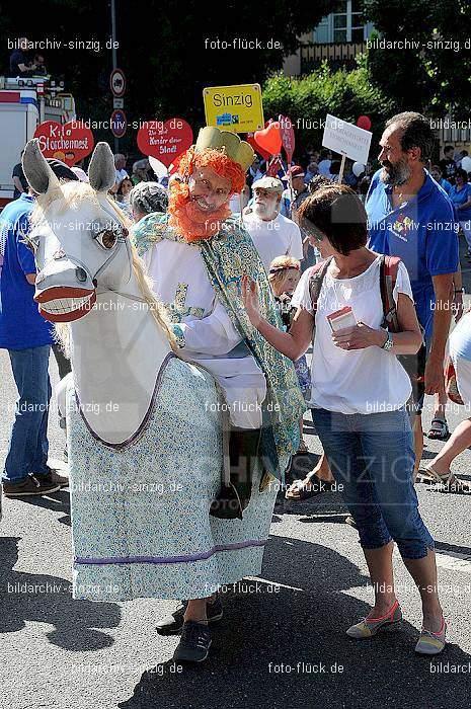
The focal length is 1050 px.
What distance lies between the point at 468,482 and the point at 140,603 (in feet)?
8.70

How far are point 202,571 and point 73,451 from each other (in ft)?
2.18

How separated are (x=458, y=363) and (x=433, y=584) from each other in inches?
63.9

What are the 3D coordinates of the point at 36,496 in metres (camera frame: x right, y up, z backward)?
(-1.23, -0.88, -6.46)

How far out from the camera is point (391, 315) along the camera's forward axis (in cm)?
400

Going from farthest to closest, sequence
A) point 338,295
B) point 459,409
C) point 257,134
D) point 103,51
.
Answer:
point 103,51 > point 257,134 > point 459,409 > point 338,295

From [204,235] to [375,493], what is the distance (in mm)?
1273

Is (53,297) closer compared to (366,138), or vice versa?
(53,297)

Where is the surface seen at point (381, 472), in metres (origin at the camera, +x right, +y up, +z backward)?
(0.56, -0.45, -4.00)

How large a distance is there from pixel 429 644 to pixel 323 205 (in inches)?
69.5

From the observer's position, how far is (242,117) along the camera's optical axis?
35.1 feet

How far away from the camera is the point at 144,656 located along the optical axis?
13.8ft

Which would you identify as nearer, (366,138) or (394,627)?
(394,627)

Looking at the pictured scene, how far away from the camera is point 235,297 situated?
428cm

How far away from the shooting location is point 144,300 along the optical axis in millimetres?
3906

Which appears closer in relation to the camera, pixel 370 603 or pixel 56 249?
pixel 56 249

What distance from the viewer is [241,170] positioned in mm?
4523

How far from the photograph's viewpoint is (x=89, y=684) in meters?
3.99

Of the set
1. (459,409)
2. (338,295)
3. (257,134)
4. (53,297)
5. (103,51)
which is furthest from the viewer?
(103,51)

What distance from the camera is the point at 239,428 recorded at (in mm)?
4164

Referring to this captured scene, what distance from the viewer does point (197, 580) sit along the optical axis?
12.9 feet

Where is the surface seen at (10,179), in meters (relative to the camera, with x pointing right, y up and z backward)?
(-3.77, 2.93, -17.53)

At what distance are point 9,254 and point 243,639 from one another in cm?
295
